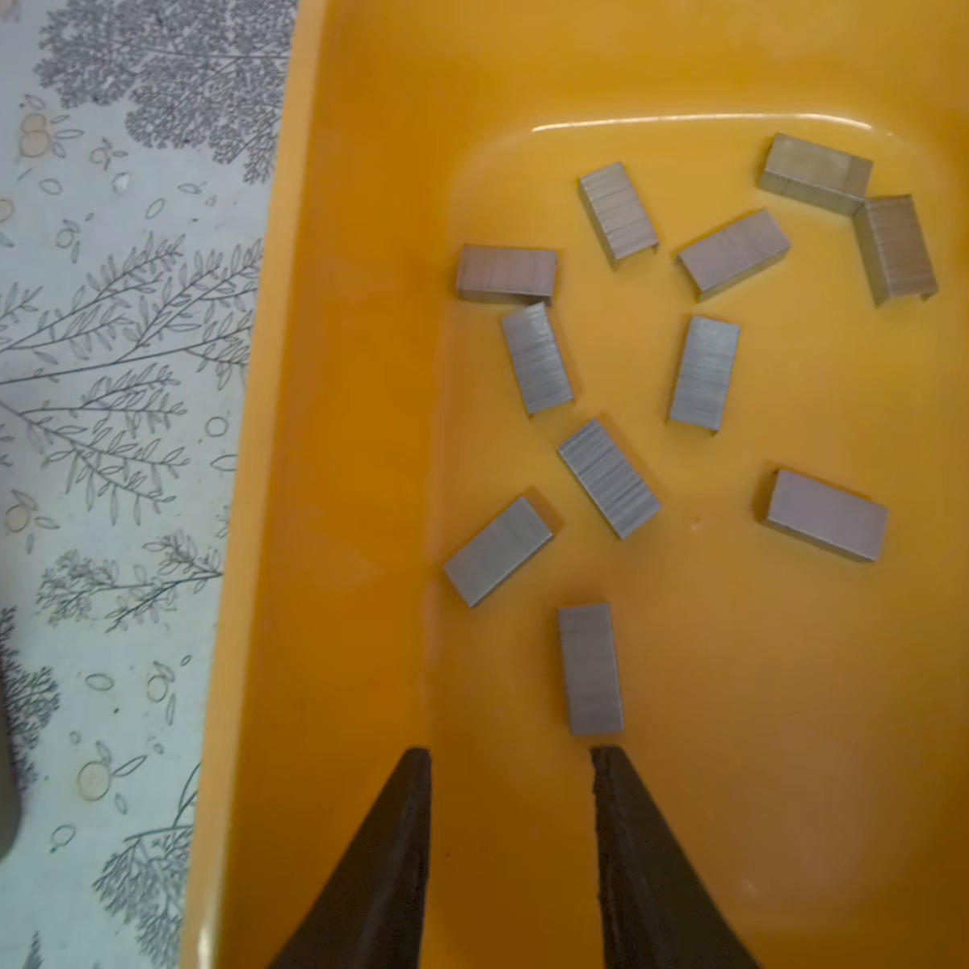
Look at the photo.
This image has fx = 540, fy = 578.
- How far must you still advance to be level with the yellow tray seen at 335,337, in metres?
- 0.039m.
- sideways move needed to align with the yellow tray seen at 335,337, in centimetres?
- Left: 3.1cm.
